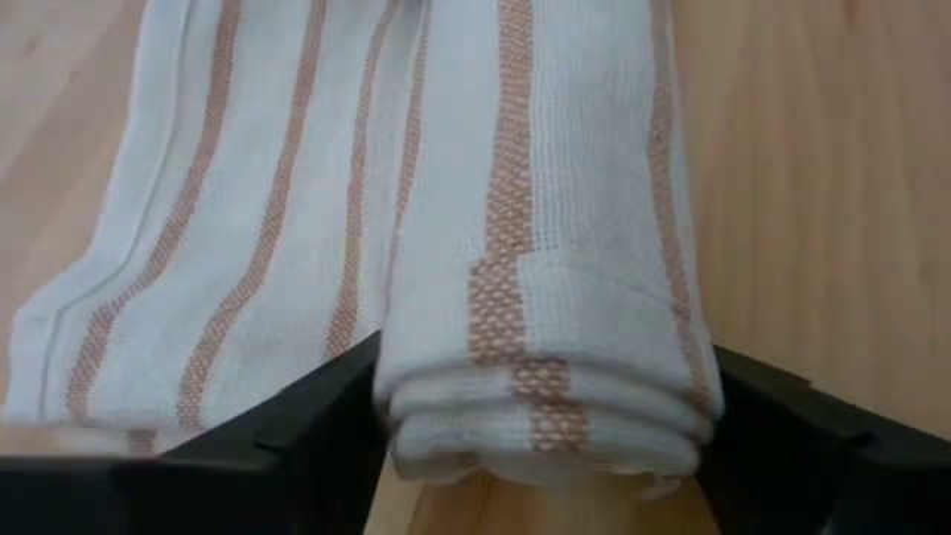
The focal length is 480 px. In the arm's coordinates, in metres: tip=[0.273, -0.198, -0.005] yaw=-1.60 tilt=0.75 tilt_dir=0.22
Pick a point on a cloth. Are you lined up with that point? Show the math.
Cloth: pixel (516, 262)
Going straight down, the gripper lands at: (524, 357)
Gap right in the image ~ 0.005 m
Gap up in the image ~ 0.006 m
Image right, in the arm's axes = (cos(yaw), sin(yaw)) = (cos(-1.60), sin(-1.60)) = (-0.029, -1.000)
Image up, in the arm's axes = (-sin(yaw), cos(yaw)) = (1.000, -0.029)
Move = gap right * image right + gap up * image up = 0.005 * (-0.029, -1.000) + 0.006 * (1.000, -0.029) = (0.006, -0.005) m
New position = tip + move = (0.273, -0.198) + (0.006, -0.005) = (0.279, -0.203) m
Distance to move = sqrt(0.006**2 + (-0.005)**2) = 0.008 m
Lined up (within 0.02 m)? 0.008 < 0.02, so yes
